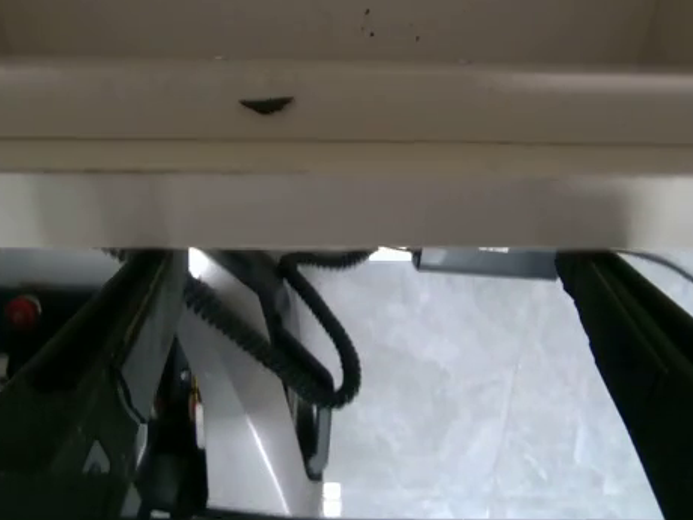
The real-world distance between pixel x=326, y=321 and pixel x=258, y=317 is approximately 0.121 m.
Measured in 3D, the distance from pixel x=496, y=300 to pixel x=442, y=443 is 0.282 m.
The straight-line distance between pixel x=342, y=425 and pixel x=434, y=269 is 0.322 m.
In terms of distance to the camera, between pixel x=398, y=305 and pixel x=326, y=321 the larger belongs to pixel x=398, y=305.
